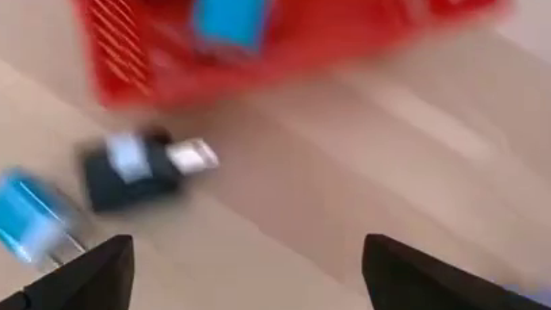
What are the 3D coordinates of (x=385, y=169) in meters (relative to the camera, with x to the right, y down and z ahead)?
(0.050, 0.007, 0.214)

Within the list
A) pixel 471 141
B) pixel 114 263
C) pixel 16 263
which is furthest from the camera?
pixel 471 141

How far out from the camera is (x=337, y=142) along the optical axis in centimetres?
21.4

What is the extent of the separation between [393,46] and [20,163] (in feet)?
0.621

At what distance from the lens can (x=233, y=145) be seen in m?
0.210

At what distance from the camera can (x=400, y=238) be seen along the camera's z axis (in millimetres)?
210

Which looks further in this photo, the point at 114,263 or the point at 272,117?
the point at 272,117

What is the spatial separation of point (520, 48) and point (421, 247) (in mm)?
106

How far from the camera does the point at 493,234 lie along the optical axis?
21.4cm

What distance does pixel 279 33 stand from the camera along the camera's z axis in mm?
217

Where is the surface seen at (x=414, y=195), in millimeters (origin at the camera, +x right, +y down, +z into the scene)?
(64, 19, 213)

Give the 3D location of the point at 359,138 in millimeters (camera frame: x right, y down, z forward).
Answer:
(39, -7, 215)

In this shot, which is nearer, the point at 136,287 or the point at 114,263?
the point at 114,263

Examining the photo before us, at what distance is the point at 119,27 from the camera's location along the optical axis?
0.175m

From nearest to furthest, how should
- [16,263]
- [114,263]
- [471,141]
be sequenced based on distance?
[114,263]
[16,263]
[471,141]

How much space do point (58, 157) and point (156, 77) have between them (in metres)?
0.062

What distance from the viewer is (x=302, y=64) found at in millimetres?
218

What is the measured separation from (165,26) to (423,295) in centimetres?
17.6

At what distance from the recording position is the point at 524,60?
22.8 centimetres

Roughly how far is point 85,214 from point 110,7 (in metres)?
0.095

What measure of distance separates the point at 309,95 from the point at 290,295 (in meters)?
0.095

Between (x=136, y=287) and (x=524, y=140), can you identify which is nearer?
(x=136, y=287)

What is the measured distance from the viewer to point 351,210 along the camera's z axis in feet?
0.689
